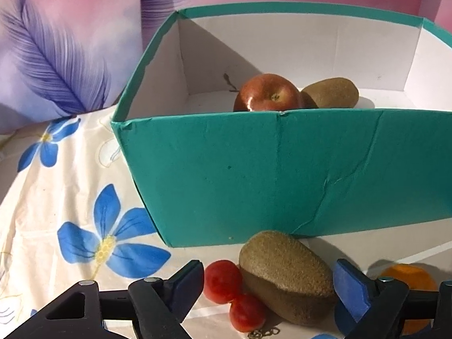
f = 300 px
If the robot was trying to centre the teal box at (437,131), did its aim overshoot to the right?
Options: no | yes
Answer:
no
On a centred gripper, which side is a bumper pad against the teal box at (437,131) least needed, right or left?
Options: right | left
Answer:
left
Does a band rising from the image's bottom edge touch the red apple before it touches the cherry tomato at (223,277)?
Options: no | yes
Answer:
no
